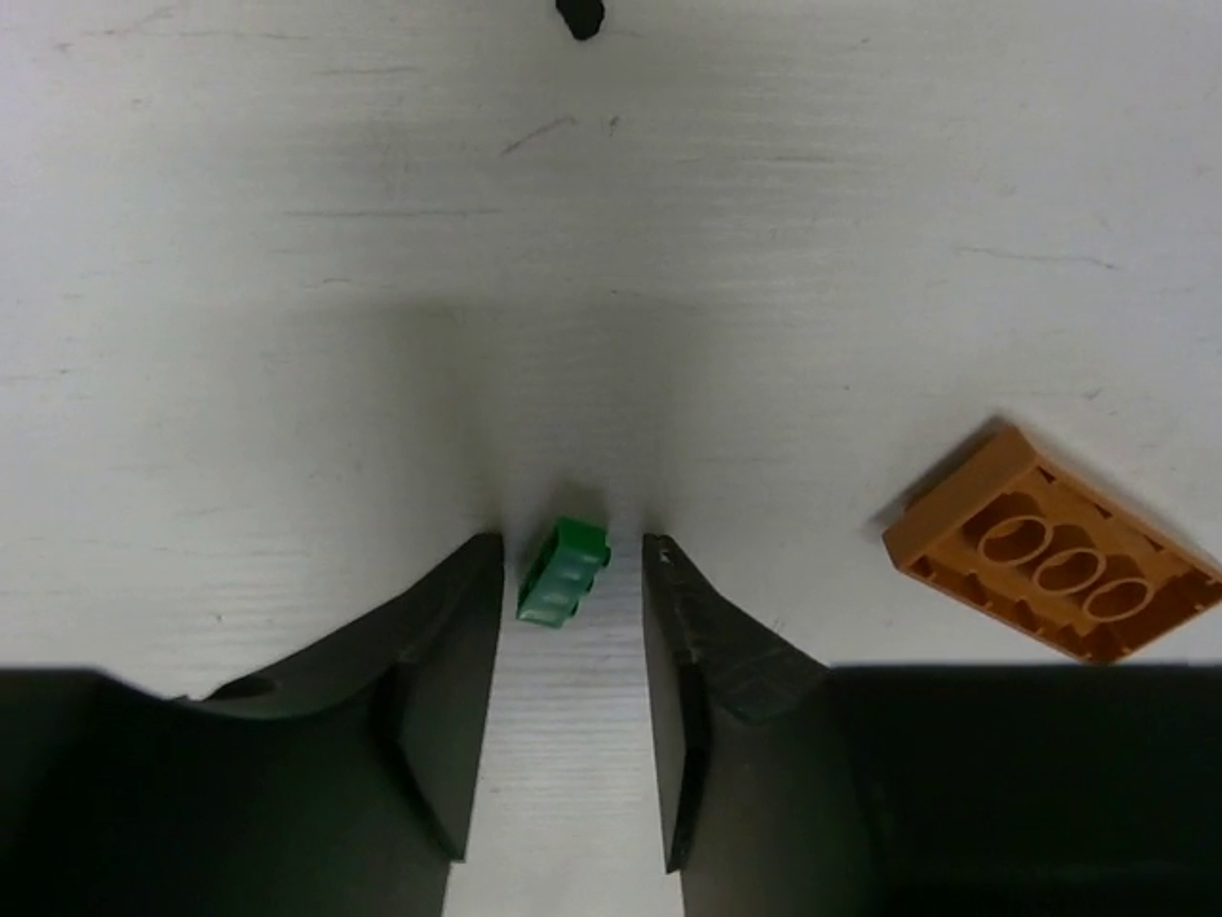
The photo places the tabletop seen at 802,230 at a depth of 11.0 cm.
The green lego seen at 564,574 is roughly 1.2 cm across.
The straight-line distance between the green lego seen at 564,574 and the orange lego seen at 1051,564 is 9.6 cm.
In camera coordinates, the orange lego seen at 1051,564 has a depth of 14.6 cm.
